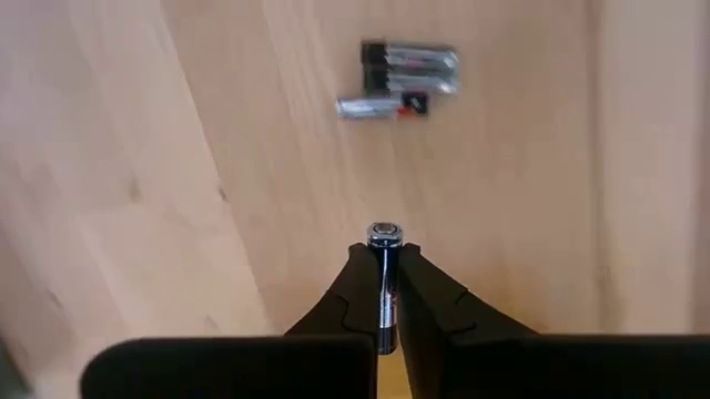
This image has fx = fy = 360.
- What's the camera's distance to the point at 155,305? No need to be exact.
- 22 centimetres
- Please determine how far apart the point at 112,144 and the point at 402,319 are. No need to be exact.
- 18 centimetres
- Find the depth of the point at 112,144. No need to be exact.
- 19 centimetres
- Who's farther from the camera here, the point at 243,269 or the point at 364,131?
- The point at 243,269
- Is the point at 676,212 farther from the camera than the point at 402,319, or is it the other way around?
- The point at 676,212
